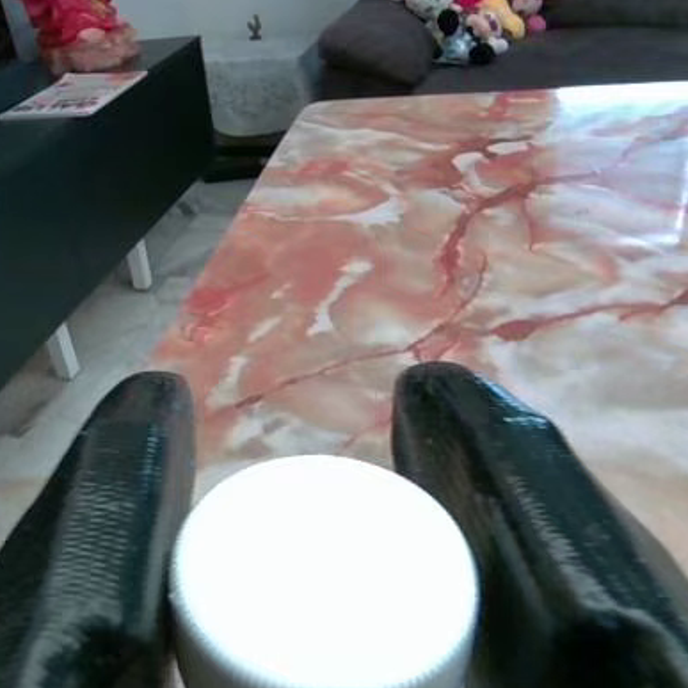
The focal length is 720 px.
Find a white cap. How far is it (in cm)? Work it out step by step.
Position in the image: (322, 598)
Endpoints: (173, 611), (477, 611)
Span in pixels = 477 - 173 = 304 px
Actual span ≈ 2.6 cm
Depth = focal length · actual span / span in pixels = 720 · 2.6 / 304 = 6.2 cm
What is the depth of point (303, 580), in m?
0.06
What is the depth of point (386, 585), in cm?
6.3
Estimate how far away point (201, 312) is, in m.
0.38
